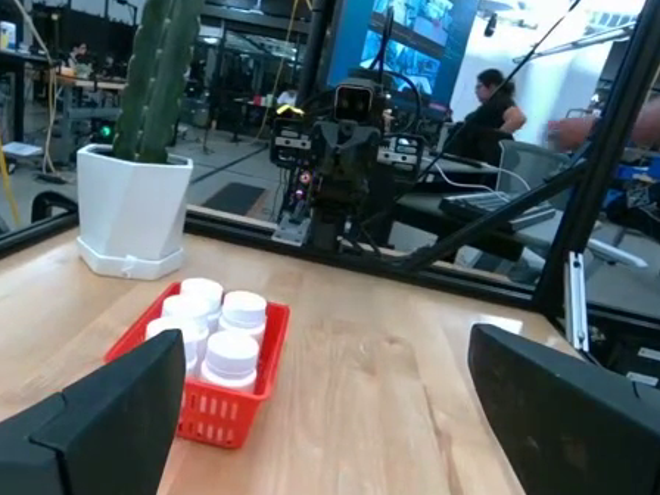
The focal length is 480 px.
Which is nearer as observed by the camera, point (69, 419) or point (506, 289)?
point (69, 419)

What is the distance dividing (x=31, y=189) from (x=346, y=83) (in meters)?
3.755

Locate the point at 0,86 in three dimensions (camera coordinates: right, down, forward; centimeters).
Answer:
(-283.5, -139.6, 383.7)

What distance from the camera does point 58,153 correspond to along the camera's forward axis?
14.099ft

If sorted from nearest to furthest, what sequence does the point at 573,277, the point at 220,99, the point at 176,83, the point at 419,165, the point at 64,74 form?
the point at 176,83 < the point at 419,165 < the point at 573,277 < the point at 64,74 < the point at 220,99

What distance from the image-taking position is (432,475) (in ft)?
1.182

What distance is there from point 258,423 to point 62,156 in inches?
188.26

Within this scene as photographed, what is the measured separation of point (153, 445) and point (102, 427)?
2.1 centimetres

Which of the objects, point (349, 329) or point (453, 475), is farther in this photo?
point (349, 329)

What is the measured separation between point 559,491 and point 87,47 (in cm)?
496.7

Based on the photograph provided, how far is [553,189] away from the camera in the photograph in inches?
29.21

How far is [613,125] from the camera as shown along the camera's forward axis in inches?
27.95

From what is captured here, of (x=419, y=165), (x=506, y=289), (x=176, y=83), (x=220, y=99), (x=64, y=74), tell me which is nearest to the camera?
(x=176, y=83)

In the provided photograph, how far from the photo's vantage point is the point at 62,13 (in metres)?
3.840

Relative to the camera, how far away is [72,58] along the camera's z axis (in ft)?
13.181

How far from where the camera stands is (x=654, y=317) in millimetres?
828

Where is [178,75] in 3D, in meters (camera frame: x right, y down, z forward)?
(-0.172, -0.195, 0.530)

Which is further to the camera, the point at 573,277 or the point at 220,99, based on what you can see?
the point at 220,99

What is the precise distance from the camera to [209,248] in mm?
720

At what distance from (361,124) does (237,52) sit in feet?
16.195

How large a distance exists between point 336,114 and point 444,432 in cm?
38.5

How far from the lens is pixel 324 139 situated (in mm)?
565

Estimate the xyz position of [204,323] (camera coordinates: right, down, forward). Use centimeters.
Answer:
(-10.0, 6.0, 36.7)
